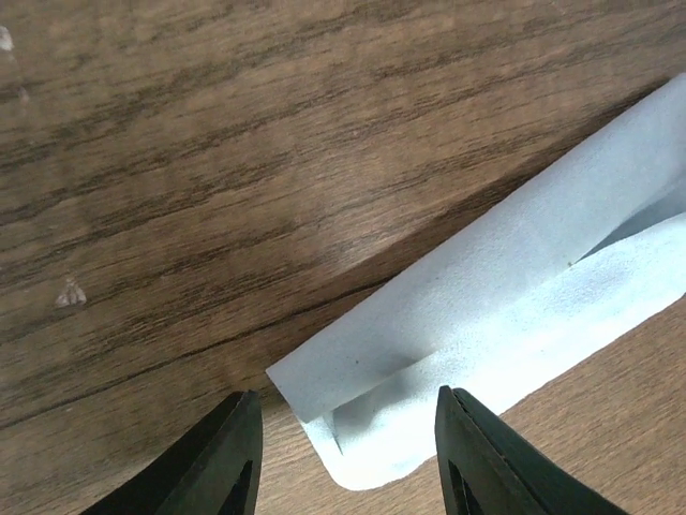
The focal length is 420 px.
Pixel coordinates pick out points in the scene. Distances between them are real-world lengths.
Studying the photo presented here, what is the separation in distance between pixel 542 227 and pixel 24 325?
116 mm

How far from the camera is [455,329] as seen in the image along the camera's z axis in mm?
97

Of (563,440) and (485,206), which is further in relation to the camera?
(563,440)

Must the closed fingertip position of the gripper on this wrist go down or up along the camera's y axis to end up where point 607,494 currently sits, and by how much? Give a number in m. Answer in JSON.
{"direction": "down", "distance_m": 0.051}

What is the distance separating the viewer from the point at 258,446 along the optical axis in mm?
94

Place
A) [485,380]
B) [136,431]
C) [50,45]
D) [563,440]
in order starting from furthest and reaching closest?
[563,440], [485,380], [136,431], [50,45]

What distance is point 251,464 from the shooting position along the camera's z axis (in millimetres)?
86

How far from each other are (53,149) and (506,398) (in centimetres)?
12.8

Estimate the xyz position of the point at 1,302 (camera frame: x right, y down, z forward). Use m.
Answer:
(-0.068, 0.008, 0.082)

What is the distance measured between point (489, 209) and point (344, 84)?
4.9 cm

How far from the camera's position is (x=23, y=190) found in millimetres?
79

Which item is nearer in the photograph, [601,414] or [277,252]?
[277,252]

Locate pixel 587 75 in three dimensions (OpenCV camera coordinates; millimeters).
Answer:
(63, -48, 108)

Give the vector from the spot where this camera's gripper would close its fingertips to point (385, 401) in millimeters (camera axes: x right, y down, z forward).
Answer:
(9, 0, 10)

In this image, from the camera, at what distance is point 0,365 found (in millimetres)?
85

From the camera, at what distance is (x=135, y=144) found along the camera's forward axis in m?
0.082

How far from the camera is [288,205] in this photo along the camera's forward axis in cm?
9.4

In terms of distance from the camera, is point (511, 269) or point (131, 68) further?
point (511, 269)

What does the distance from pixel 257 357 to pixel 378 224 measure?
4.3 cm

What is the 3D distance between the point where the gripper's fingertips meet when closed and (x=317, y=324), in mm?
22

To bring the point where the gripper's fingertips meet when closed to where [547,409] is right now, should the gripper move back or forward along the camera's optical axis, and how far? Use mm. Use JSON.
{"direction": "forward", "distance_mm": 38}

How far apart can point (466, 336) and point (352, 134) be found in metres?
0.056

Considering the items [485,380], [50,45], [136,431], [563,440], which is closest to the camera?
[50,45]

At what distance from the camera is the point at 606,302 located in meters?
0.122

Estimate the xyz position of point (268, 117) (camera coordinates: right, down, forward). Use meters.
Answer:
(-0.017, -0.030, 0.088)

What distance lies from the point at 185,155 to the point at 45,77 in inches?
1.06

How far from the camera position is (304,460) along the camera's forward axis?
111 millimetres
